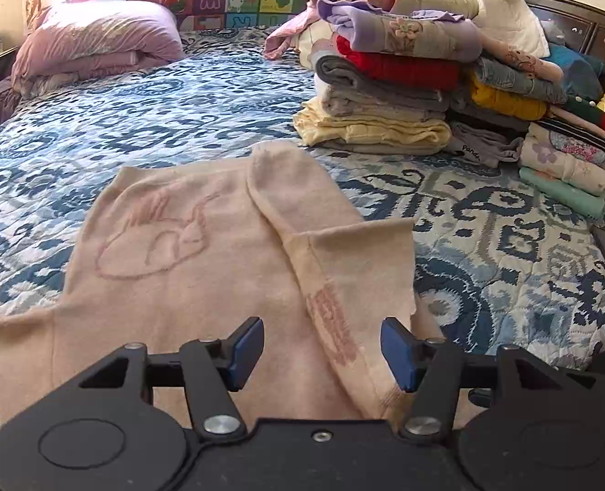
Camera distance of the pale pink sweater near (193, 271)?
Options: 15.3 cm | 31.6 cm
31.6 cm
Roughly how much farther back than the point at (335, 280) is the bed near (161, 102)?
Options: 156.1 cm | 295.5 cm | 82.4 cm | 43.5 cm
43.5 cm
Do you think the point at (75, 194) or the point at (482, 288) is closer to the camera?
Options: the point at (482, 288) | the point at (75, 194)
the point at (482, 288)
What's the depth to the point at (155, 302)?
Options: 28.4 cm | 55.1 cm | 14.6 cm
28.4 cm
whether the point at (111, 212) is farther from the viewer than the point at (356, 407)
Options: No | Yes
Yes
